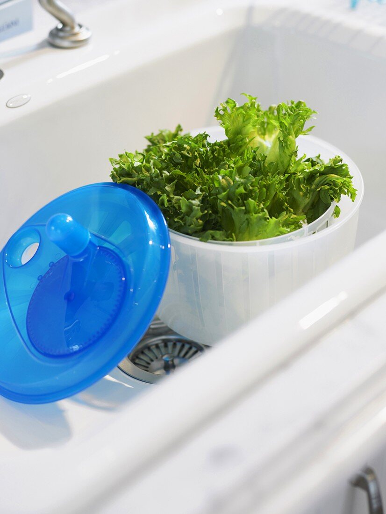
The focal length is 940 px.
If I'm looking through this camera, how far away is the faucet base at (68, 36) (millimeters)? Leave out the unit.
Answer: 1167
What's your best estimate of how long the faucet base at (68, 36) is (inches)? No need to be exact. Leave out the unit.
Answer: 2
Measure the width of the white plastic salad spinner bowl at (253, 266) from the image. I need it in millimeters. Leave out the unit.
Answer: 233
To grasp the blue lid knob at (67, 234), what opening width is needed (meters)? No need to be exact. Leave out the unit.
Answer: 0.03
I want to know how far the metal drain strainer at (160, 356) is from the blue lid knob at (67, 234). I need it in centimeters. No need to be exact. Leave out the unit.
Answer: 32
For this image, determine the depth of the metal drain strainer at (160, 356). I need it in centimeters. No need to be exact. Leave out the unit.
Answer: 111
